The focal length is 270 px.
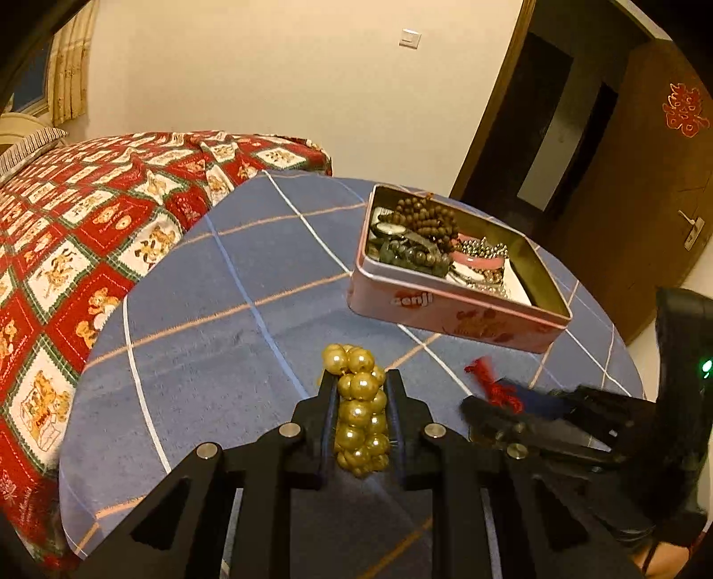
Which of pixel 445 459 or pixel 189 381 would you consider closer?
pixel 445 459

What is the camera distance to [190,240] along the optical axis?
203 millimetres

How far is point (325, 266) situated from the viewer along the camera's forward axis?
23.1 centimetres

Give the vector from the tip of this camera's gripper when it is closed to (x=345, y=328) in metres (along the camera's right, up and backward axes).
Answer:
(-0.009, 0.020, -0.061)

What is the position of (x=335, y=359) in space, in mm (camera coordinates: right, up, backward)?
(-10, -22, -112)

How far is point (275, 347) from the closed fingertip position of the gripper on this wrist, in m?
0.063

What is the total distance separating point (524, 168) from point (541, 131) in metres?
0.503

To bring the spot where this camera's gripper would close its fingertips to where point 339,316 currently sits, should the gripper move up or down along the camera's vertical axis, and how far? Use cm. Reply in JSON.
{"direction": "up", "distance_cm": 2.8}

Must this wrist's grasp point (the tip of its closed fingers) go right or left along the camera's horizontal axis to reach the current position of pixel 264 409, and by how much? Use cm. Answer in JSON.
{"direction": "left", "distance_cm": 5.2}

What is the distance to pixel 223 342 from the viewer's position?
0.155 meters

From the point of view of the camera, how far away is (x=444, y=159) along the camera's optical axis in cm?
119.1

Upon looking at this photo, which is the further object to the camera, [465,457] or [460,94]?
[460,94]

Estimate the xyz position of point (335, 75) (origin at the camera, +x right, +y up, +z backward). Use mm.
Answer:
(-114, 1109, -965)

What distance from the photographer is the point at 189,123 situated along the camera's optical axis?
45.62 inches

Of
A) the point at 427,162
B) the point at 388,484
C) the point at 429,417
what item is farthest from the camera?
the point at 427,162

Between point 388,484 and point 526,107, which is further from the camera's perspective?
point 526,107

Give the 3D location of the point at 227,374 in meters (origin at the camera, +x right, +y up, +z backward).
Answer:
(-0.076, -0.039, -0.142)

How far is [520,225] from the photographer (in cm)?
266.9

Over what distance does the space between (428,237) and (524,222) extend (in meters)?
3.253

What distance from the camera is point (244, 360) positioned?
15.3cm

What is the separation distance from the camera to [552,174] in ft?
7.483

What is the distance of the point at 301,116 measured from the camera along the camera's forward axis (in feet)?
3.729

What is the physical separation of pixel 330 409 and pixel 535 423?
0.369 feet

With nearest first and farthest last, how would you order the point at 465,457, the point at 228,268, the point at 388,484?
the point at 465,457
the point at 388,484
the point at 228,268

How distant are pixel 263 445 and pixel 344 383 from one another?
44mm

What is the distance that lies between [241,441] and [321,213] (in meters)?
0.236

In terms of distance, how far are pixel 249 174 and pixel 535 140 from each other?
3122 millimetres
